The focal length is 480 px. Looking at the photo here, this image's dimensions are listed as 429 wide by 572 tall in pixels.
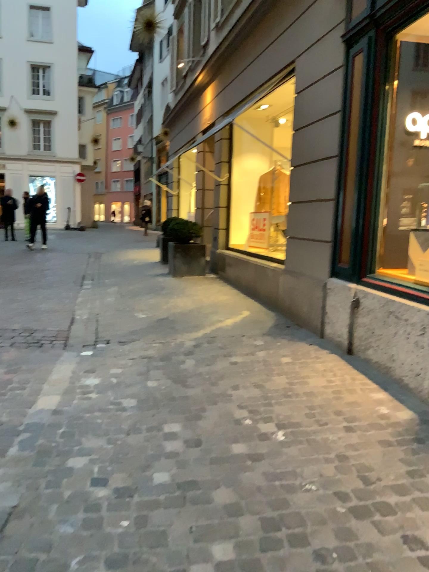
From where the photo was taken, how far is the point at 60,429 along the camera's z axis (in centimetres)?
269

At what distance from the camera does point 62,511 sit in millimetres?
1962

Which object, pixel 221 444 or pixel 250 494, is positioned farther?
pixel 221 444

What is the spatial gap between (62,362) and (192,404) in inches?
51.7

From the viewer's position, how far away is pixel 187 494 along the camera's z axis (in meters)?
2.12

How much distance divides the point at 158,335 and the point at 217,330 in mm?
601

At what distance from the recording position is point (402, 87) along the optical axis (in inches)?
154

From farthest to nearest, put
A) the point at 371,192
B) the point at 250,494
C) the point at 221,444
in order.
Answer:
the point at 371,192, the point at 221,444, the point at 250,494

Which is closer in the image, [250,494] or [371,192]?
[250,494]

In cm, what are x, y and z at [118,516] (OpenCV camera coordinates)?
(-39, 97, 195)

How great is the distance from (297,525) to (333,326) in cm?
273

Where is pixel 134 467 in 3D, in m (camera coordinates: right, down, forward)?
(-0.39, 0.92, 2.33)

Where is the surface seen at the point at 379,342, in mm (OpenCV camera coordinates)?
(1319, 493, 3775)

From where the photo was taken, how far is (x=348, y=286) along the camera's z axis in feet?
13.8

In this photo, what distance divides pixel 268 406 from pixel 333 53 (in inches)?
139

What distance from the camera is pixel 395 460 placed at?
95.0 inches

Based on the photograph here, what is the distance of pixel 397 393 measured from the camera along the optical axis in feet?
10.7

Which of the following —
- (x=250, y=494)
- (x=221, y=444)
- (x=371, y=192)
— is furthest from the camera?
(x=371, y=192)

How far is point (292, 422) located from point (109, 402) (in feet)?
3.86

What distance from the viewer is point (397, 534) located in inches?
74.0

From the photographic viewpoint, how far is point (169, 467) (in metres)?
2.34

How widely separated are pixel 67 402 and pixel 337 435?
5.53 ft
